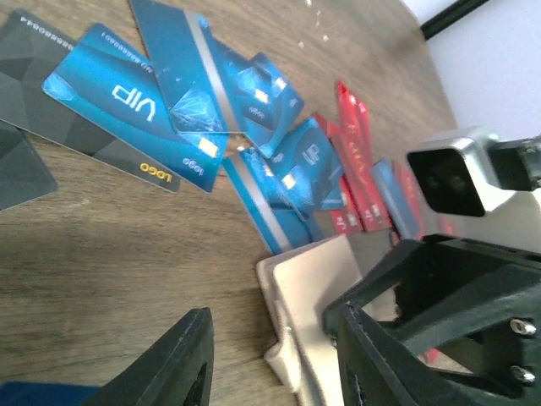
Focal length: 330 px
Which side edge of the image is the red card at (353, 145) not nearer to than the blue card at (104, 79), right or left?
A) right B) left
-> B)
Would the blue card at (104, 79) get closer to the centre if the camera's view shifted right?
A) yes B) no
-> B)
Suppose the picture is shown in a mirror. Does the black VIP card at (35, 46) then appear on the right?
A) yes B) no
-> A)
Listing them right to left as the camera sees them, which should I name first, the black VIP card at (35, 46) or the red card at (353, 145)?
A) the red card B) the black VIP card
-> A)
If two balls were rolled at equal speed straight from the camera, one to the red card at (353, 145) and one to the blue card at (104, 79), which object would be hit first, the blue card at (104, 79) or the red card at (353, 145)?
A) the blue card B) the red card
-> A)
